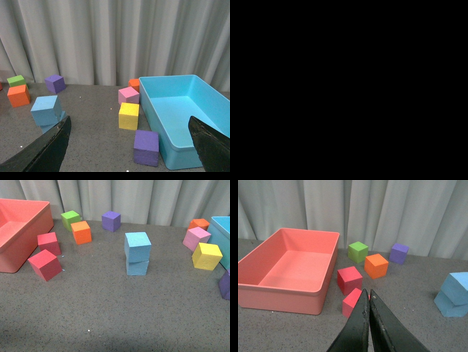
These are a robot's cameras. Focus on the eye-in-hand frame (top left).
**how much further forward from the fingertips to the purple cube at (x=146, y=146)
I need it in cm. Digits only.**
14.6

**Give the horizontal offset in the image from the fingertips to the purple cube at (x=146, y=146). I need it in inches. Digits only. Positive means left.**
-2.6

